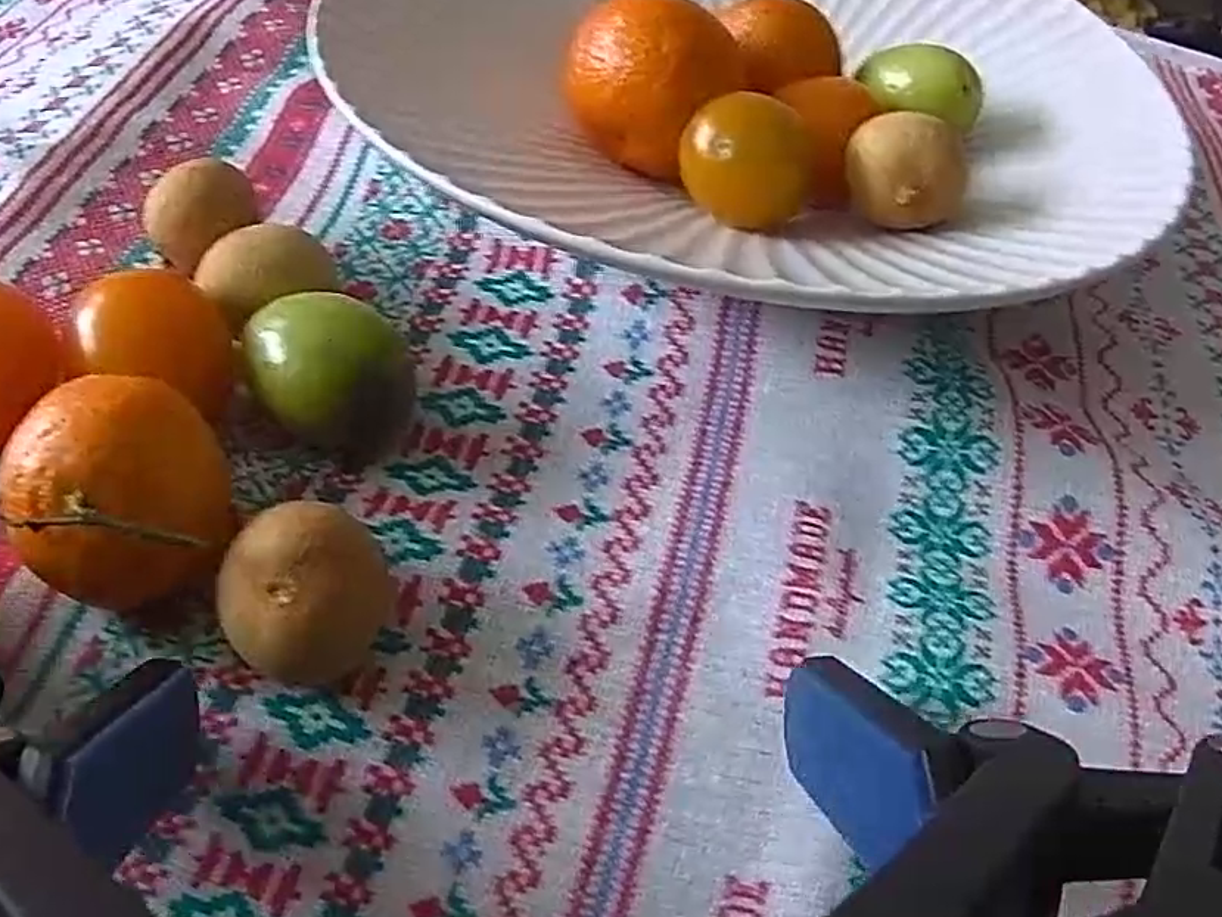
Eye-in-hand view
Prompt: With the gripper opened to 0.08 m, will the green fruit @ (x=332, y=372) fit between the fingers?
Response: yes

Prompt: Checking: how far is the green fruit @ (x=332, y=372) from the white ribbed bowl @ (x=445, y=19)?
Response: Just about 0.121 m.

